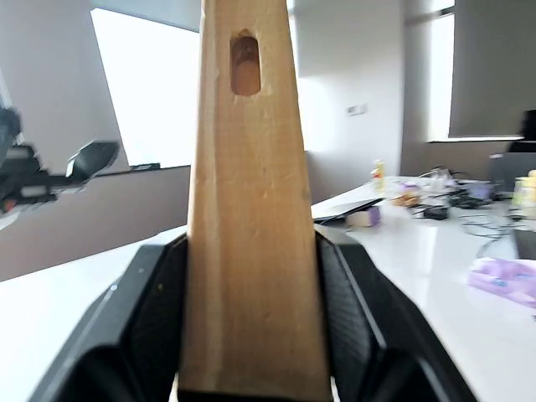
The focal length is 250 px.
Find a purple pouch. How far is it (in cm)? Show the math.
Location: (511, 280)
Edge pixels: (500, 296), (513, 260)
Size in the image = sqrt((513 - 500)^2 + (296 - 260)^2) = 38 px
Real size: about 8.2 cm
Depth = focal length * real size / size in the image = 250 * 8.2 / 38 = 53.9 cm
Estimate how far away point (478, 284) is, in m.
0.534
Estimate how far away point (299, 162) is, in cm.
8.3
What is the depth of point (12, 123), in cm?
22.8
